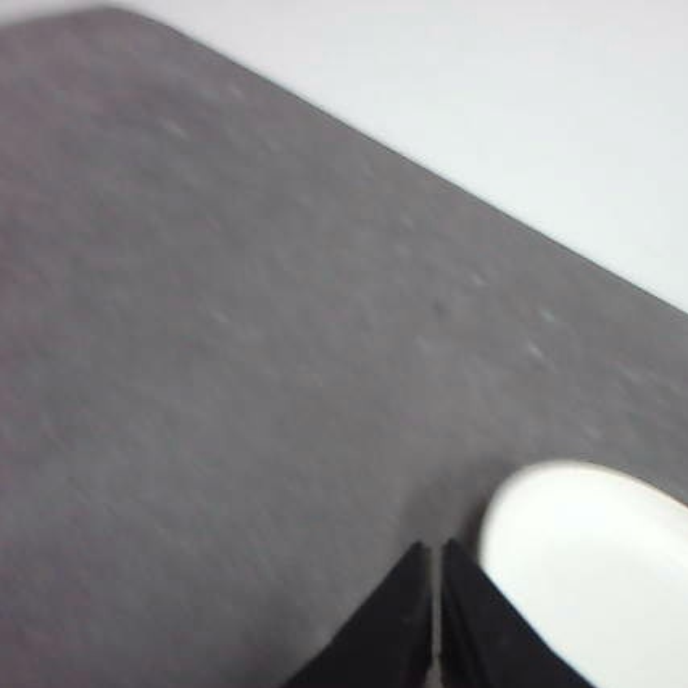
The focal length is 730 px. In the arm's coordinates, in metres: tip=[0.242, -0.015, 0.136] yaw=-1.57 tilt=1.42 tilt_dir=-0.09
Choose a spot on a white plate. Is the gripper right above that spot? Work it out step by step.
White plate: pixel (635, 588)
Where the gripper would land: below the image
Error right in the image ~ 0.170 m
Error up in the image ~ 0.168 m
Image right, in the arm's axes = (cos(yaw), sin(yaw)) = (cos(-1.57), sin(-1.57)) = (0.001, -1.000)
Image up, in the arm's axes = (-sin(yaw), cos(yaw)) = (1.000, 0.001)
Move = error right * image right + error up * image up = 0.170 * (0.001, -1.000) + 0.168 * (1.000, 0.001) = (0.168, -0.170) m
Target = tip + move = (0.242, -0.015) + (0.168, -0.170) = (0.410, -0.185) m
Length of the move = sqrt(0.168**2 + (-0.170)**2) = 0.239 m
Lined up (within 0.02 m)? 0.239 >= 0.02, so no
